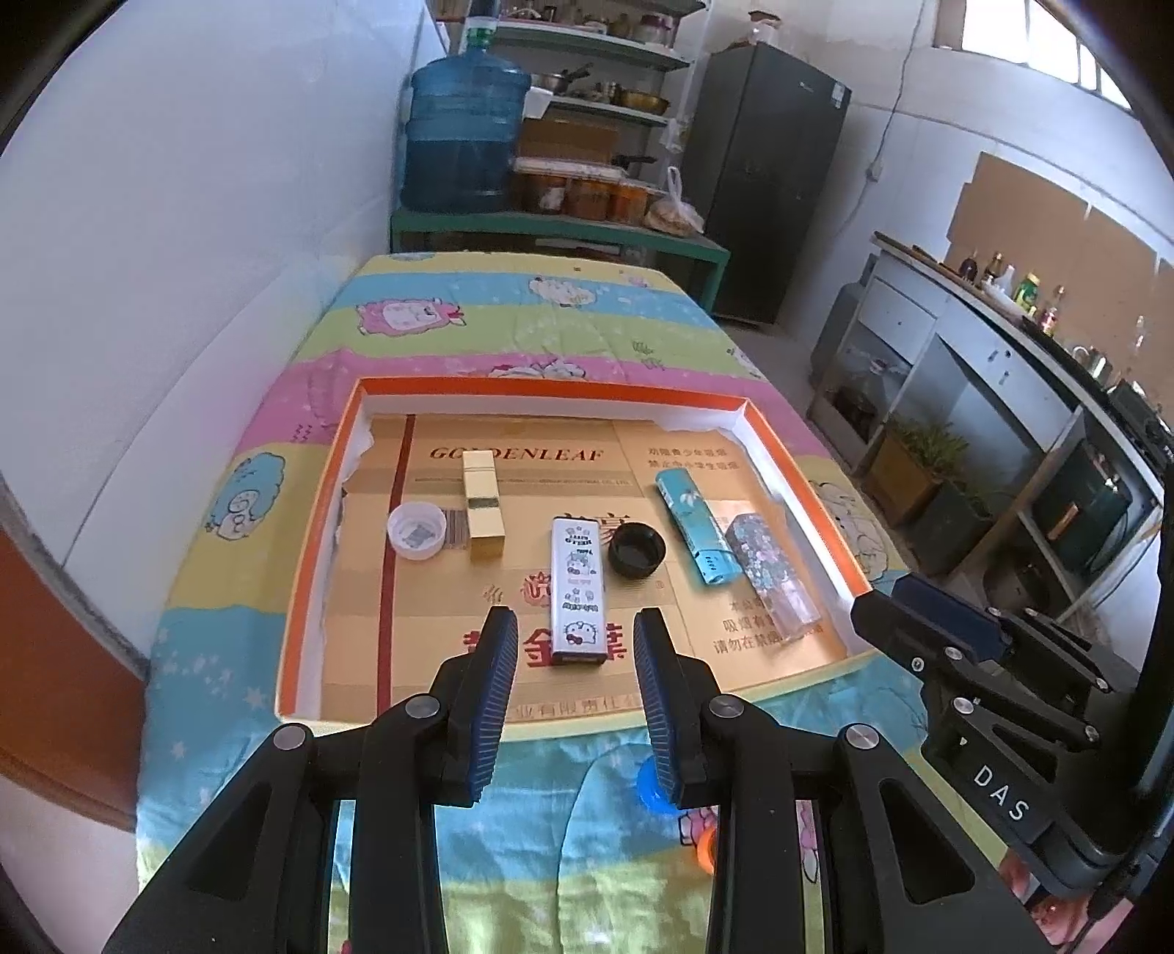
Operator: For this photo, is the white cartoon-printed case or the orange tray closer to the camera?
Robot: The white cartoon-printed case.
Operator: Before I do anything, I need to know how wide the white cartoon-printed case is. Report lengths in cm. A rough figure will do.
Robot: 3 centimeters.
Operator: Measure how far the orange tray seen at (784, 464) and the white cartoon-printed case seen at (578, 591) are from each other. Report lengths in cm. A rough figure will do.
Robot: 19 centimeters.
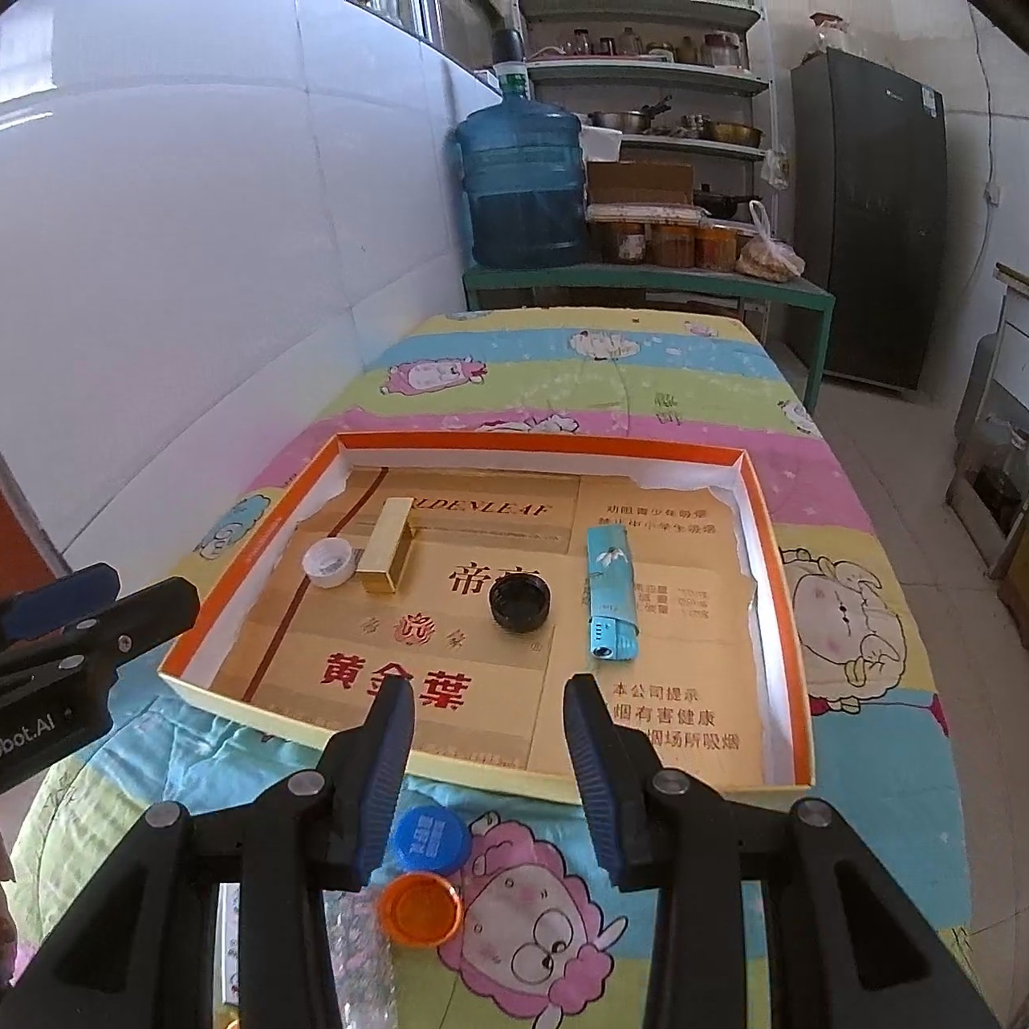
Operator: For this photo, is the blue cap seen at (432, 837) or the light blue lighter closer to the camera?
Robot: The blue cap.
Operator: Before I do anything, I need to know how wide the black cap seen at (518, 604) is. Report lengths in cm. A rough figure will do.
Robot: 3 centimeters.
Operator: Measure how far the white cap seen at (330, 563) and the shallow orange-rimmed tray seen at (780, 611) are from each other. Report lengths in cm. A rough figure will do.
Robot: 24 centimeters.
